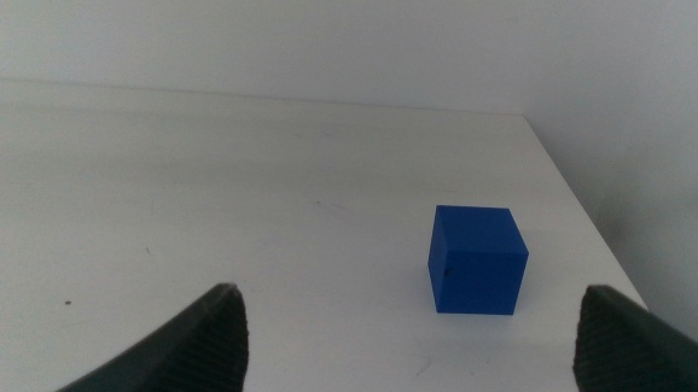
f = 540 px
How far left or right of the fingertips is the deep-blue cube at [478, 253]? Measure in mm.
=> Right by 49 mm.
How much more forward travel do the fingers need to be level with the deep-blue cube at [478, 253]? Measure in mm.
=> 187 mm.
